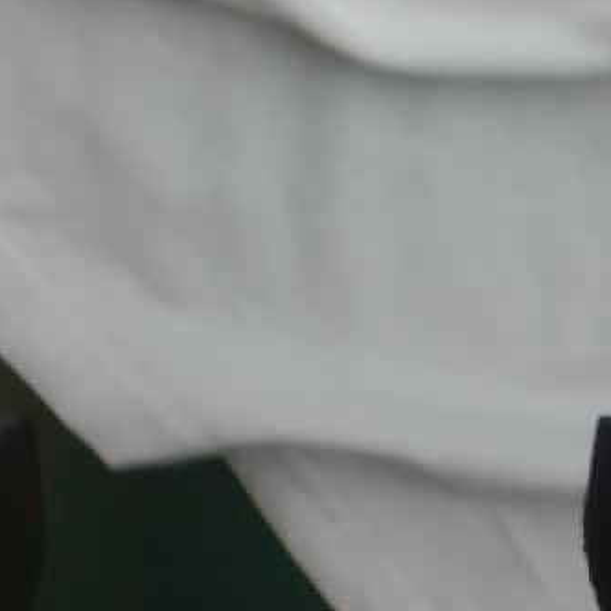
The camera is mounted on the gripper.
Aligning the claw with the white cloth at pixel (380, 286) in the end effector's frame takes 1.8 centimetres to the right and 2.5 centimetres down.
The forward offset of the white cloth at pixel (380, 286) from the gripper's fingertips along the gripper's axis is 12.2 centimetres.
